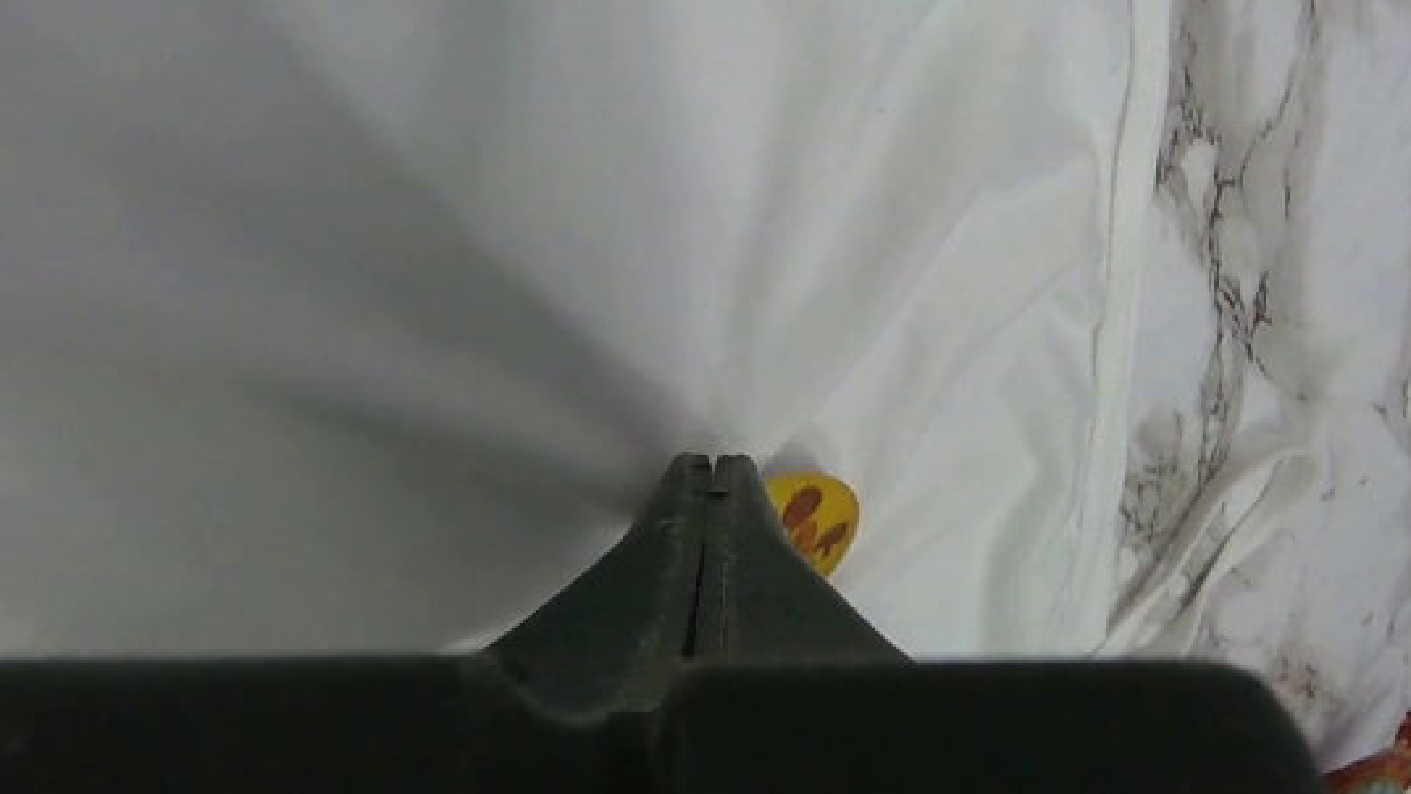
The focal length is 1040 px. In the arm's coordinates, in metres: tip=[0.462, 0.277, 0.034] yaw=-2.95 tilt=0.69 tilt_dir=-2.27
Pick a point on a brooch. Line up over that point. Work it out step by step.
Brooch: pixel (815, 516)
Where the gripper would land: (675, 441)
Offset right in the picture ≈ 0.020 m
Offset up in the picture ≈ -0.017 m
Picture right, in the arm's axes = (cos(yaw), sin(yaw)) = (cos(-2.95), sin(-2.95)) = (-0.982, -0.190)
Picture up, in the arm's axes = (-sin(yaw), cos(yaw)) = (0.190, -0.982)
Move = offset right * picture right + offset up * picture up = 0.020 * (-0.982, -0.190) + (-0.017) * (0.190, -0.982) = (-0.023, 0.013) m
Target = tip + move = (0.462, 0.277) + (-0.023, 0.013) = (0.439, 0.290) m
Length of the move = sqrt((-0.023)^2 + 0.013^2) = 0.026 m
Lined up already (within 0.02 m)? 0.026 >= 0.02, so no
